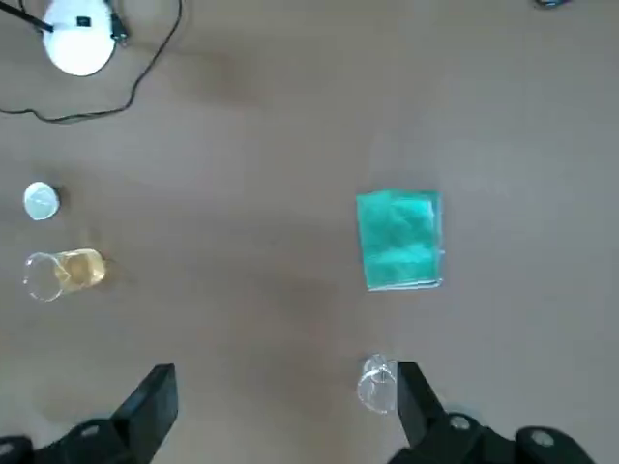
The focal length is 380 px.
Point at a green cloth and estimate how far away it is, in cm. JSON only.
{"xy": [398, 219], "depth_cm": 54.4}
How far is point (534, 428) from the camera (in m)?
0.10
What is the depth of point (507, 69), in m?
0.51
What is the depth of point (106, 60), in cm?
63.4
